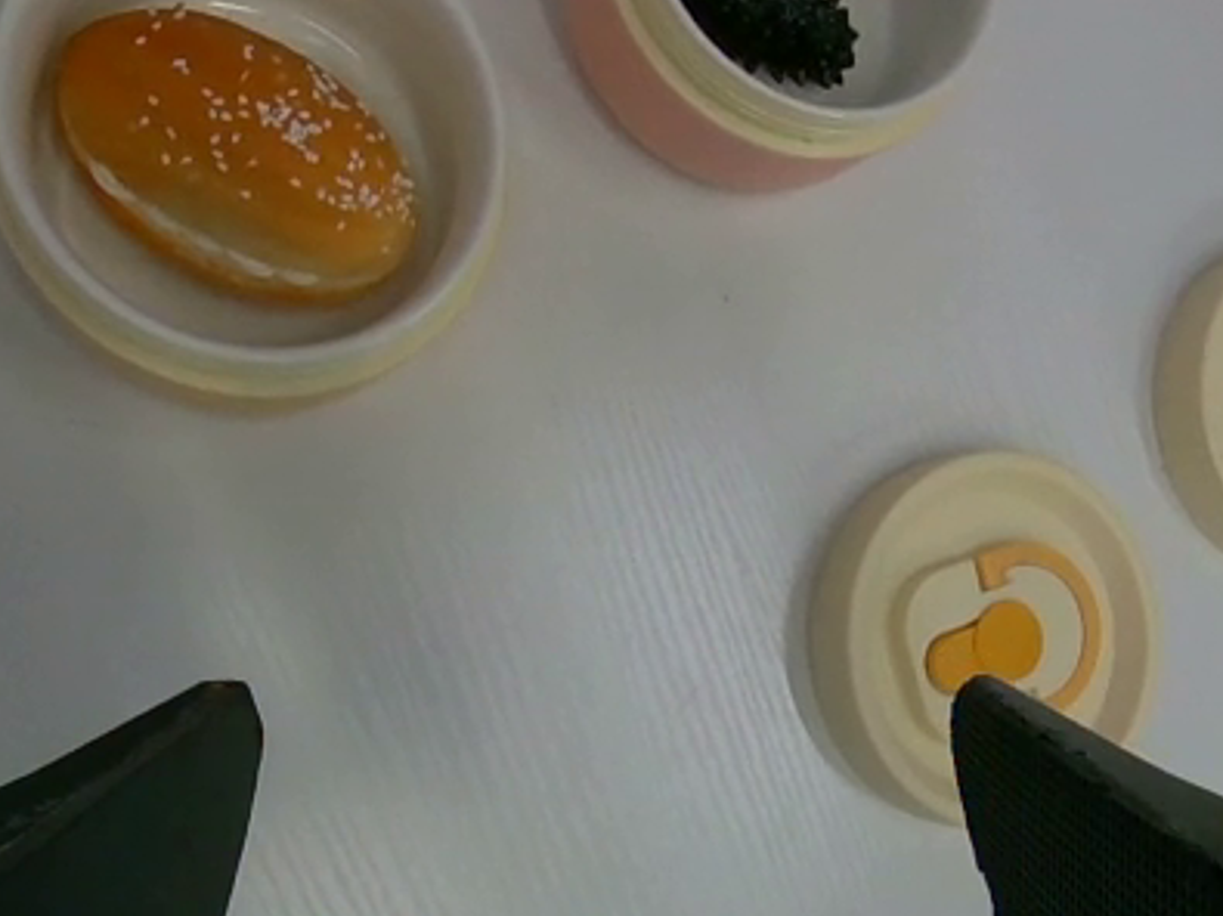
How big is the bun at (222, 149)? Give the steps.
Actual span ~ 8.2 cm
Edges: (62, 58), (406, 254)
Span in pixels = sqrt((406 - 62)**2 + (254 - 58)**2) = 396 px
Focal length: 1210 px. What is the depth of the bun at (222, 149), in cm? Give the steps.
Distance from the camera = focal length * actual span / span in pixels = 1210 * 8.2 / 396 = 25.1 cm
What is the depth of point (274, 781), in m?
0.305
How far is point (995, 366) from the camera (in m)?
0.386
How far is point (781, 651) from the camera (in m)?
0.355
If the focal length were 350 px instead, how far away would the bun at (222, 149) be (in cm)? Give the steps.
Distance from the camera = focal length * actual span / span in pixels = 350 * 8.2 / 396 = 7.2 cm
